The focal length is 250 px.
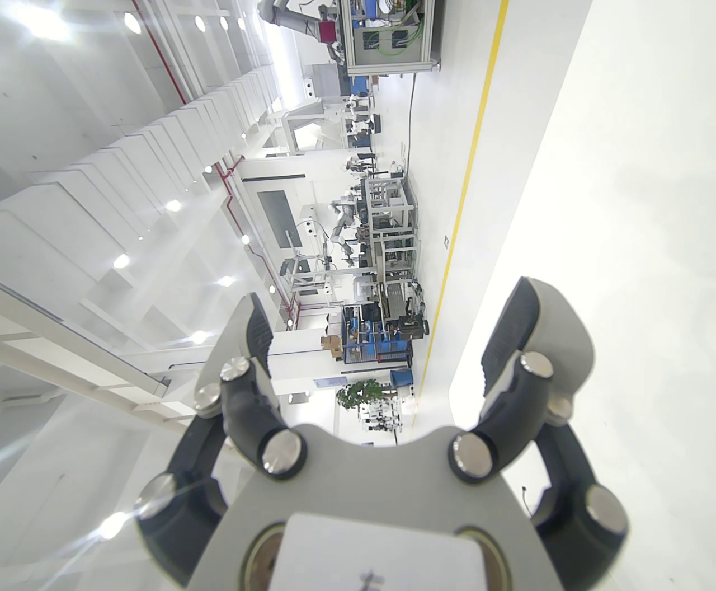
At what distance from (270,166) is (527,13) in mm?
5780

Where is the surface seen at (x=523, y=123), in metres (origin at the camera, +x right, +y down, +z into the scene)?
(0.796, -0.846, 1.378)

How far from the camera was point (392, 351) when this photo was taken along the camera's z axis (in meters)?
5.75

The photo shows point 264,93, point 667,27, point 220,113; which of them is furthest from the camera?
point 264,93

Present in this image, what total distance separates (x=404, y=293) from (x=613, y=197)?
4.89m

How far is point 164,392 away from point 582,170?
691.0 cm

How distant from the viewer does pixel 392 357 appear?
19.385 ft

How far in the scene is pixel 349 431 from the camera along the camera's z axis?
6713 mm

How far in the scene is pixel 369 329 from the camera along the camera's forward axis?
225.04 inches

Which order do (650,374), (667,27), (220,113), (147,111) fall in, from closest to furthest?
(667,27) → (650,374) → (147,111) → (220,113)

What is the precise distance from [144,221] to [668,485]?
4.57 metres

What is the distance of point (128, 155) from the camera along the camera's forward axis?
290.0 centimetres

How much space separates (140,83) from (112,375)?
4.34 meters

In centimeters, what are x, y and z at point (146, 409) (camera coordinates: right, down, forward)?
(-477.5, 273.4, 510.0)

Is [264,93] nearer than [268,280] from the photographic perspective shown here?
Yes

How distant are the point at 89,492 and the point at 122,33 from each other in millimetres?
6397

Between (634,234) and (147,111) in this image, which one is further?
(147,111)

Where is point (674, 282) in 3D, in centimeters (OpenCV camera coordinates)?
(21.9, 0.5, 18.5)

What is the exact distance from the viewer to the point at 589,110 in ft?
0.78

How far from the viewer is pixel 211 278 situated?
16.711ft

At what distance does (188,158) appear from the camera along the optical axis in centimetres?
362.9

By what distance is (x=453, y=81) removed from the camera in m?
2.18

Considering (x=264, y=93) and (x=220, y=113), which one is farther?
(x=264, y=93)
